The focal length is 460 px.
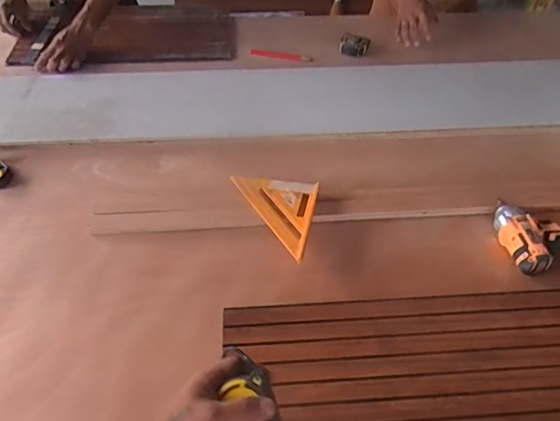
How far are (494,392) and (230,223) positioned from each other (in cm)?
49.8

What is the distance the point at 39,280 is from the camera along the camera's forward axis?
782mm

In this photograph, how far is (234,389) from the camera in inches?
18.38

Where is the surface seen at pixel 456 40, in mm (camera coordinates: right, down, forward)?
(497, -481, 1286)

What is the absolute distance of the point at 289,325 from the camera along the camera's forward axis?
688 millimetres

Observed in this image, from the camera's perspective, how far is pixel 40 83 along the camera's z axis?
111.9 centimetres

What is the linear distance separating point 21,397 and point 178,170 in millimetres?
480

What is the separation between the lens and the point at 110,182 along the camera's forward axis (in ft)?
2.974

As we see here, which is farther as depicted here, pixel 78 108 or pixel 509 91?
pixel 509 91

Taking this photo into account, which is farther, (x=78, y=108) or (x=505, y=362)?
(x=78, y=108)

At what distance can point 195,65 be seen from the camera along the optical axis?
1.149m

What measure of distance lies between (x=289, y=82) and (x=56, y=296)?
0.748 m

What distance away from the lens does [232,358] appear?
0.495m

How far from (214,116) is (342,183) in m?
0.414

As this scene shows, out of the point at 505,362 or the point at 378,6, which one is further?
the point at 378,6

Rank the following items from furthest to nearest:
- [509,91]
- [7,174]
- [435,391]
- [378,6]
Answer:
[378,6] > [509,91] > [7,174] > [435,391]

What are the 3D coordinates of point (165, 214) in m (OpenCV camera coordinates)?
(-0.216, 0.008, 0.858)

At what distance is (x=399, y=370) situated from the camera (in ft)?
2.104

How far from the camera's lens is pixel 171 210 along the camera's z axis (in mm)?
868

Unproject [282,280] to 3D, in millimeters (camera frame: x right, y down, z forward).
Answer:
(5, 119, 775)

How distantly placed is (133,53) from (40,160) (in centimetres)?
48.6

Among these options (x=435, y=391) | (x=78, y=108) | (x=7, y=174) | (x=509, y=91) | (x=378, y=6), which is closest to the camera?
(x=435, y=391)

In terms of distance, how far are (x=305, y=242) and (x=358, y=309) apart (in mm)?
157
